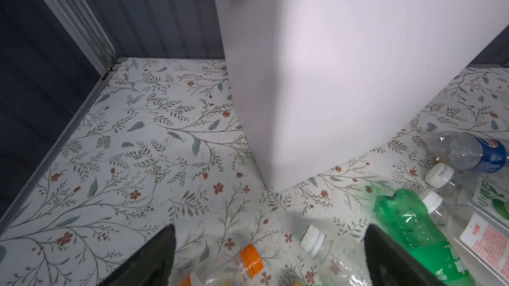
The orange-capped bottle, relative to the gripper: left side or right side?
left
how far is the orange-capped bottle off the gripper line vertically in the hand cam
In inches, please.
down 5.4
How far forward along the tool axis does the orange-capped bottle sit relative to the gripper's fingertips (inches)? Digits only.
2.2
